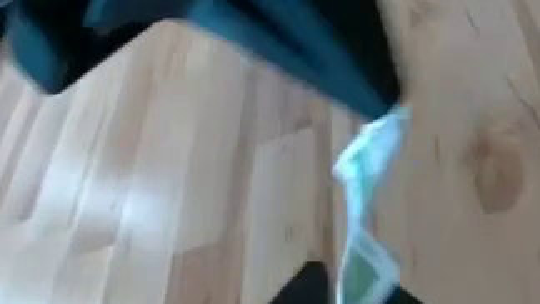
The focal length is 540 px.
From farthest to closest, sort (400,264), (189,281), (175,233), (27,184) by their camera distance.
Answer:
(27,184)
(175,233)
(189,281)
(400,264)

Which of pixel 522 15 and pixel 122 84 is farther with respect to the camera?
pixel 122 84

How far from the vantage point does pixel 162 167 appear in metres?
0.313

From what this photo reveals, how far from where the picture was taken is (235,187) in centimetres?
26.5

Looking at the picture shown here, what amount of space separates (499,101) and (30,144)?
36.3 centimetres

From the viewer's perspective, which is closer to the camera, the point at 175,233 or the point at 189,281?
the point at 189,281

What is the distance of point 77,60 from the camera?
18.9 centimetres

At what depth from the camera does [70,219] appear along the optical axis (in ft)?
1.106

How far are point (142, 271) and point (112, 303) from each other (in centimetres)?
2.2

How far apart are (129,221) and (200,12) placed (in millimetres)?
186

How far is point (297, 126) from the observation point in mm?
266

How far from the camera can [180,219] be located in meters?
0.275

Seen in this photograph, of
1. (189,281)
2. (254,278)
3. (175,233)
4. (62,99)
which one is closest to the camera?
(254,278)

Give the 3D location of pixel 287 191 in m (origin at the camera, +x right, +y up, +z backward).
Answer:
(0.008, -0.018, -0.243)

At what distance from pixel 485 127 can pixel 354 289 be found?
0.132 meters

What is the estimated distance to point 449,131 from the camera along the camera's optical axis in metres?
0.212

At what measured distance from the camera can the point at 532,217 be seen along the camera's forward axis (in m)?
0.171

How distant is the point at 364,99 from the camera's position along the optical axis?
0.134 meters

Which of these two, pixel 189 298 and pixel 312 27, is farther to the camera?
pixel 189 298

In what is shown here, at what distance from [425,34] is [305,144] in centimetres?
7.6

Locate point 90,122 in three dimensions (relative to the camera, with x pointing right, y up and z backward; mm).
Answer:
(-129, 20, -400)

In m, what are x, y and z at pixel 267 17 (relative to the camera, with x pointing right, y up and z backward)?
(0.000, 0.032, -0.135)
